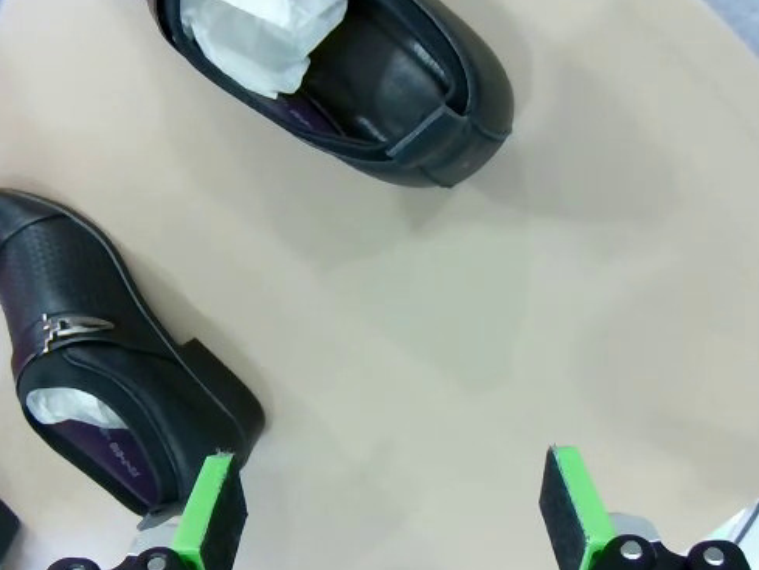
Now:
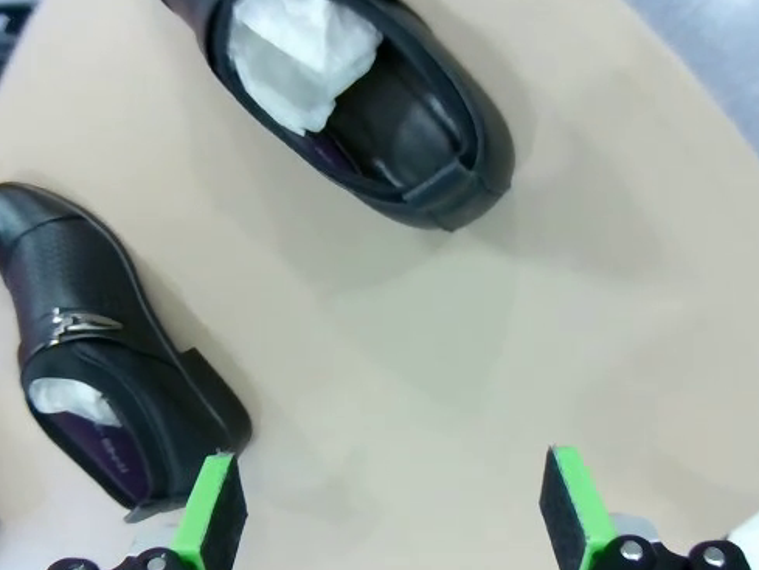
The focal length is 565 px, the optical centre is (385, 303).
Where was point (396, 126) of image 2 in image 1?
[378, 78]
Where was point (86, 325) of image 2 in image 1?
[75, 328]
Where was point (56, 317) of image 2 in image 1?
[45, 324]
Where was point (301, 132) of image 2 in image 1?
[273, 95]
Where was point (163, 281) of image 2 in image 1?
[156, 272]
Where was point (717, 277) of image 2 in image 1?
[745, 215]
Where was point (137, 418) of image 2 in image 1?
[139, 420]
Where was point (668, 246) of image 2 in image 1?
[689, 185]
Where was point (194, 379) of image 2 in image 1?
[197, 372]
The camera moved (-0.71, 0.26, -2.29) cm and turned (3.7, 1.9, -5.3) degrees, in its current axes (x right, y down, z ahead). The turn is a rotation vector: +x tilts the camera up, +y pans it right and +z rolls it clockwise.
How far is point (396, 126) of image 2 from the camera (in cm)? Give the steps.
Match in image 1: (378, 78)
Lens distortion: too large to triangulate
Depth ~ 24.9 cm
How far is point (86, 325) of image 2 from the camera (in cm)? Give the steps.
Match in image 1: (75, 328)
Lens distortion: too large to triangulate
Depth ~ 29.1 cm
